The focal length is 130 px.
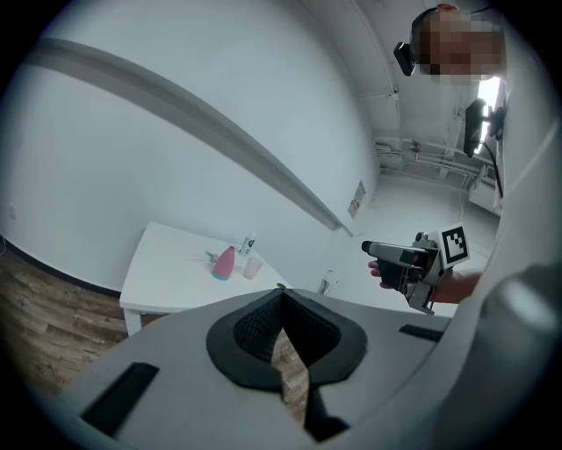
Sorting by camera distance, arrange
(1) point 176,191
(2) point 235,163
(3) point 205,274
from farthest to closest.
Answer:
(2) point 235,163 > (1) point 176,191 > (3) point 205,274

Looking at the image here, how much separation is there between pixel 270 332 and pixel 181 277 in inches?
19.52

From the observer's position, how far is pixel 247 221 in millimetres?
1067

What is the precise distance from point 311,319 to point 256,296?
4.2 centimetres

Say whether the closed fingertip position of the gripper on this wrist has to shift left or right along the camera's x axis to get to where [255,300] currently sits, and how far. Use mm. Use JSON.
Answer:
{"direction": "left", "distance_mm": 27}

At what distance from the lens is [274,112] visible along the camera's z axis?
722 mm

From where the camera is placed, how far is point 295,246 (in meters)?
1.59

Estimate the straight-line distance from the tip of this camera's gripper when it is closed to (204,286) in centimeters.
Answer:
47.7

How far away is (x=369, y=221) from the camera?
2.35 m

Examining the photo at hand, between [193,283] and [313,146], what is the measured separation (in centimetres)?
125.2

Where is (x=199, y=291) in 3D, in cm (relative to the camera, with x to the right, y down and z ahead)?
(-29.5, 23.2, 39.6)

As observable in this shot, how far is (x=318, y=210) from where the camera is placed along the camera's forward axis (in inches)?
64.45

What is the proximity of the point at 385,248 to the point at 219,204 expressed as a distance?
95.0 cm

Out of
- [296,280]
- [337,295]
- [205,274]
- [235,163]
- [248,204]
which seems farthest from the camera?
[337,295]

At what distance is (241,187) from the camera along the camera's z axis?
3.095ft

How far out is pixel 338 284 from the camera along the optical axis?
2305mm

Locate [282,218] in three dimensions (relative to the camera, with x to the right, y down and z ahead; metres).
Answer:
(-0.010, -0.074, 1.301)

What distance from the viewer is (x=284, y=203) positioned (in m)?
1.25

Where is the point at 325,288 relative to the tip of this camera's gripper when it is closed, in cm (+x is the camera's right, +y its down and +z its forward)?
(80.5, 116.6, 225.8)

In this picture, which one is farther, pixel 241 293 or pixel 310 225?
pixel 310 225

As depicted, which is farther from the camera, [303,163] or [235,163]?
[303,163]

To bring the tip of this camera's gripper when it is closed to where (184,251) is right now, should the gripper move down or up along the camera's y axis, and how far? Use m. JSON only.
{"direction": "down", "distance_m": 0.073}

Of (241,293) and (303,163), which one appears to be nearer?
(241,293)

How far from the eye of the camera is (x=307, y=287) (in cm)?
217.0

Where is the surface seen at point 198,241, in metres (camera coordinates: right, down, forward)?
(-0.522, 0.095, 0.737)

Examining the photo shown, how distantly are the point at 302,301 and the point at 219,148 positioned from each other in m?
0.96

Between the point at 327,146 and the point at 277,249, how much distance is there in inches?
45.71
